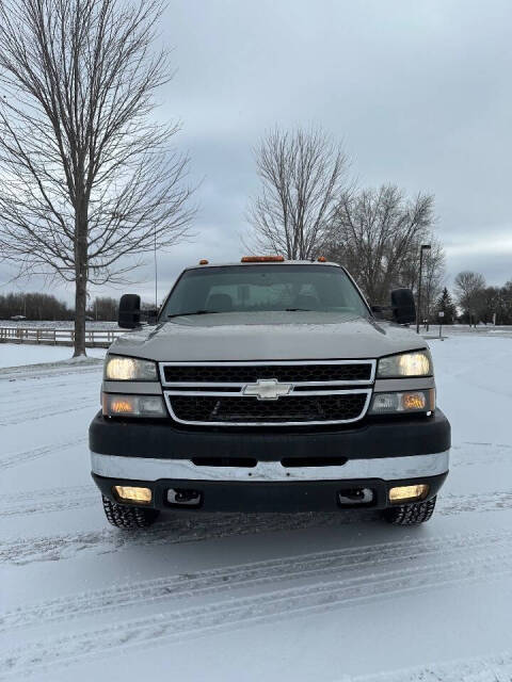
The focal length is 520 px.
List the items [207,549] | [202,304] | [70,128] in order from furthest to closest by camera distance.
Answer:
[70,128]
[202,304]
[207,549]

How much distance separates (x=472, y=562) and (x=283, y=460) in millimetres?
1259

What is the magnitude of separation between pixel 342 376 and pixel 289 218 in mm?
19622

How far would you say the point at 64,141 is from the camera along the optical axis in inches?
604

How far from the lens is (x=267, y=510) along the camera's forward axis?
2.47 m

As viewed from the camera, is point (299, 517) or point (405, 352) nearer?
point (405, 352)

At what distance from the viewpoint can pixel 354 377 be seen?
2568 millimetres

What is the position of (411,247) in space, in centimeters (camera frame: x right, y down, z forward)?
(1159, -697, 3900)

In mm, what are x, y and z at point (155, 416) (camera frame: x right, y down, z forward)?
(-505, 377, 2617)

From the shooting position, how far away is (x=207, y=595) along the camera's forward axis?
250 cm

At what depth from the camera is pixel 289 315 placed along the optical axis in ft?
11.3

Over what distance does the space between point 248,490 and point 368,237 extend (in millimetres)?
36885

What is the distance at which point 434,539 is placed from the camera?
3.07 metres

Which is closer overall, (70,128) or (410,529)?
(410,529)

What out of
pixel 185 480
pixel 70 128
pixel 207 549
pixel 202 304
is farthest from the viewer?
pixel 70 128

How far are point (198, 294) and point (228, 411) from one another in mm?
1758

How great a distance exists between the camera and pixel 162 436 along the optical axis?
2508mm

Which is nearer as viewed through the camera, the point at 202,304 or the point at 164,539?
the point at 164,539

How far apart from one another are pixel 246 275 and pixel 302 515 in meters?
1.90

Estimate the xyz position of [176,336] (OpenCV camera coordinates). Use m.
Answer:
(-0.42, -0.03, 2.78)

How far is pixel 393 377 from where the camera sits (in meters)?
2.61

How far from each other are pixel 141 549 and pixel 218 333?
4.36 ft

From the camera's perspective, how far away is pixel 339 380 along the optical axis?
254 centimetres
